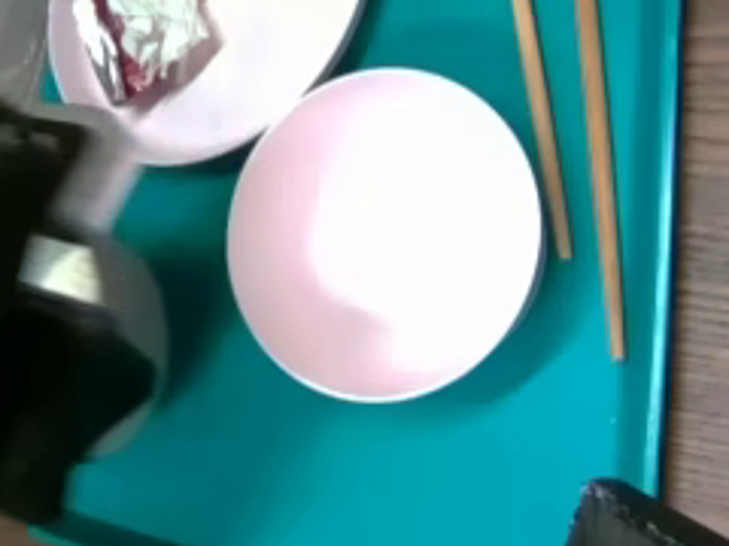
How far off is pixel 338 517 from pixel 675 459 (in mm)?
124

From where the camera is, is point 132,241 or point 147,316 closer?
point 147,316

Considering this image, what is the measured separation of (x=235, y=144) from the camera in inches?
17.06

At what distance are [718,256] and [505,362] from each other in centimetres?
7.8

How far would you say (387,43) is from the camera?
16.54 inches

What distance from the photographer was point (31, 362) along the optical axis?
11.19 inches

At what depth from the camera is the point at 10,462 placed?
0.286m

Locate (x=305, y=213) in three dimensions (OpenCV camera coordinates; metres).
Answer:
(-0.024, -0.024, 0.401)

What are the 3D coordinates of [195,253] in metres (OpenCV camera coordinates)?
(-0.078, -0.009, 0.453)

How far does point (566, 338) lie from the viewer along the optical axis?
37.6 cm

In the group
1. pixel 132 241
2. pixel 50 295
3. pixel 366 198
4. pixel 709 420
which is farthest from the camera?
pixel 132 241

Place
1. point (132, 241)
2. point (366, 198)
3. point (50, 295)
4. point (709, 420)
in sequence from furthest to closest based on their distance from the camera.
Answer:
point (132, 241)
point (366, 198)
point (709, 420)
point (50, 295)

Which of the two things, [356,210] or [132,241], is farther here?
[132,241]

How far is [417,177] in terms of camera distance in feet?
1.284

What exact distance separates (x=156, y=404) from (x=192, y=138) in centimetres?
12.5

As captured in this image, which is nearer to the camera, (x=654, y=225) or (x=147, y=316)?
(x=654, y=225)

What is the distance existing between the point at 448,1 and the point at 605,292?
13.1 cm

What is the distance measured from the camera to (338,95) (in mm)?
376

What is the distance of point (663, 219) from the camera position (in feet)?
1.171

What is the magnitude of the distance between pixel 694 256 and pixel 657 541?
0.935ft

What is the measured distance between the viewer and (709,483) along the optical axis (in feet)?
1.162

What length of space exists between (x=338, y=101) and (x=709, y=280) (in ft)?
0.448

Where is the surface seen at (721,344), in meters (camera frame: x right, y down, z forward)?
(0.110, 0.021, 0.356)
